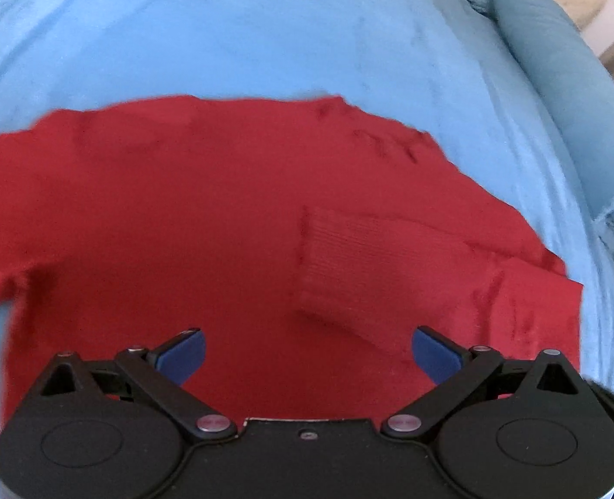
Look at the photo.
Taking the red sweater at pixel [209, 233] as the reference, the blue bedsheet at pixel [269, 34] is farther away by 10.5cm.
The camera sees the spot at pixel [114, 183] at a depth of 17.2cm.
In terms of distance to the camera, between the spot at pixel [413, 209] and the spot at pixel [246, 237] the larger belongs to the spot at pixel [413, 209].
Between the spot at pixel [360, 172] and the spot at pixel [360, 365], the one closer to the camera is the spot at pixel [360, 365].
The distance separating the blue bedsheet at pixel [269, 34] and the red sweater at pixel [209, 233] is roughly 24.5cm.
